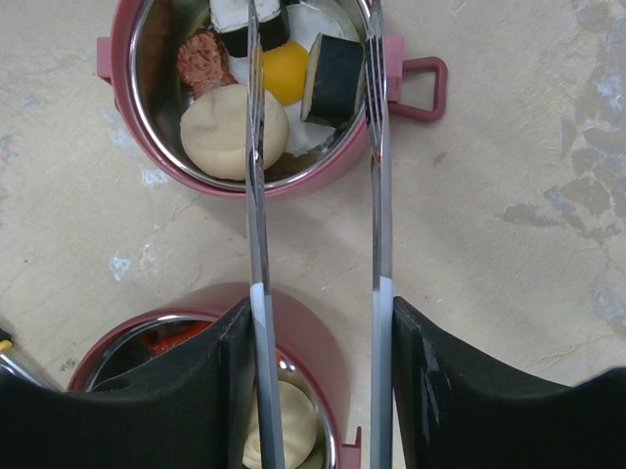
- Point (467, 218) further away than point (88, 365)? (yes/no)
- Yes
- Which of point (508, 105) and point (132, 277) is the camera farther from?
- Point (132, 277)
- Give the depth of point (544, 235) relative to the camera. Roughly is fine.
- Approximately 26 cm
